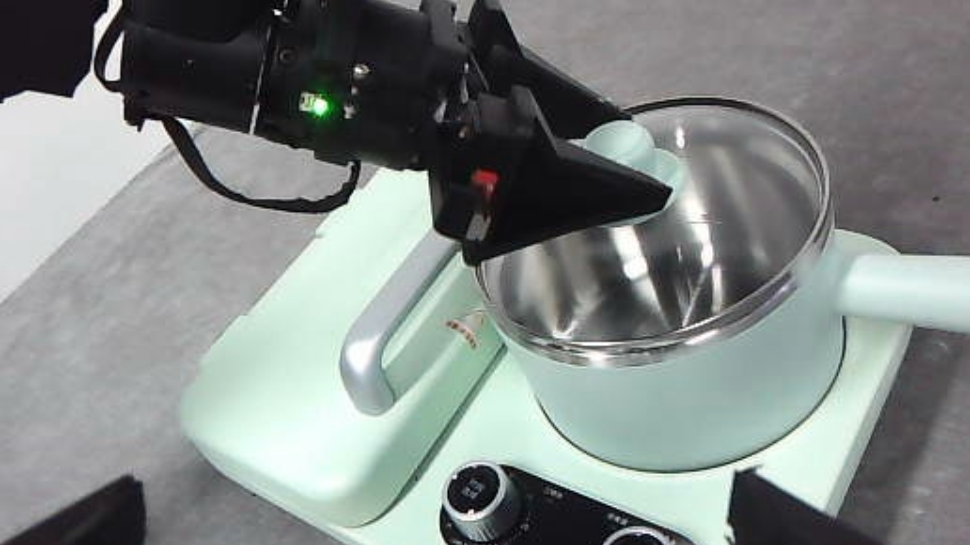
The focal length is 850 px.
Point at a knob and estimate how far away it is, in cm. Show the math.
Location: (482, 502)
Edges: (453, 473), (509, 528)
Size in the image = sqrt((509 - 453)^2 + (528 - 473)^2) = 78 px
Actual size: about 3.7 cm
Depth = focal length * actual size / size in the image = 850 * 3.7 / 78 = 40.3 cm
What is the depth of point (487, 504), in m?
0.392
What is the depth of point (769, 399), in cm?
35.9
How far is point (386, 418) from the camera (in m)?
0.436
